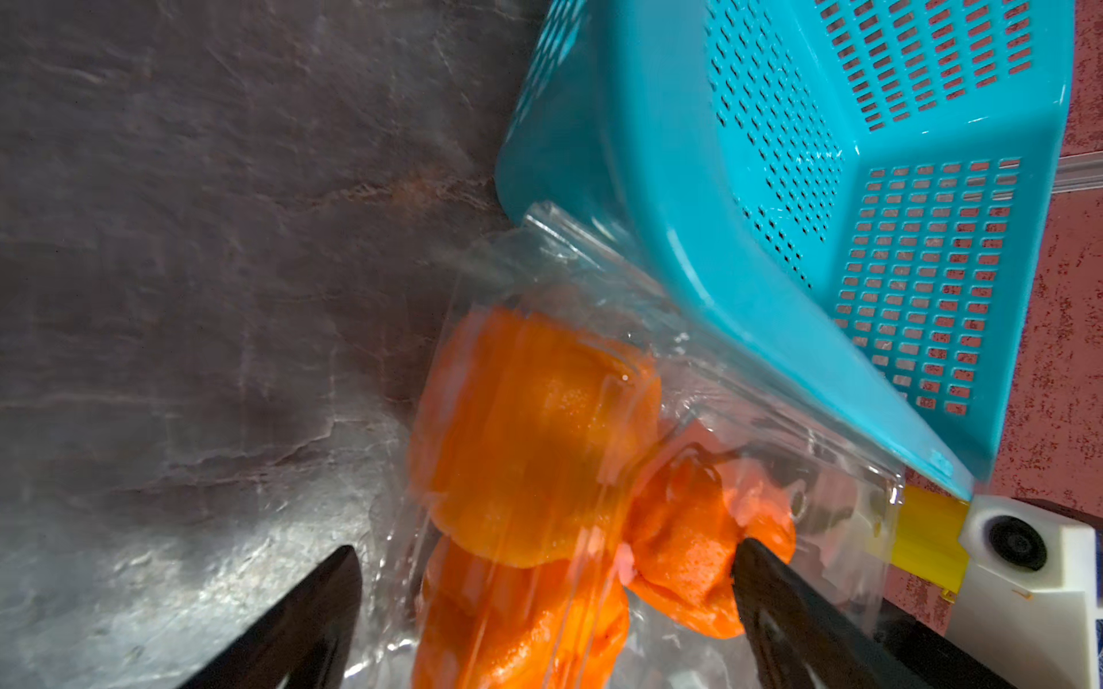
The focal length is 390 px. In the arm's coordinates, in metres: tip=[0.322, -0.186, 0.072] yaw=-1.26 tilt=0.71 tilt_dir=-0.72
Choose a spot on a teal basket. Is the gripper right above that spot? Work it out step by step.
Teal basket: pixel (810, 151)
Where the gripper would land: (451, 470)
Offset right in the picture ≈ 0.264 m
Offset up in the picture ≈ 0.151 m
Picture right, in the arm's axes = (cos(yaw), sin(yaw)) = (cos(-1.26), sin(-1.26)) = (0.306, -0.952)
Picture up, in the arm's axes = (-sin(yaw), cos(yaw)) = (0.952, 0.306)
Move = offset right × picture right + offset up × picture up = 0.264 × (0.306, -0.952) + 0.151 × (0.952, 0.306) = (0.225, -0.205) m
Goal = tip + move = (0.322, -0.186) + (0.225, -0.205) = (0.547, -0.391) m
Distance to move = √(0.225² + (-0.205)²) = 0.304 m
Lined up (within 0.02 m)? 0.304 ≥ 0.02, so no
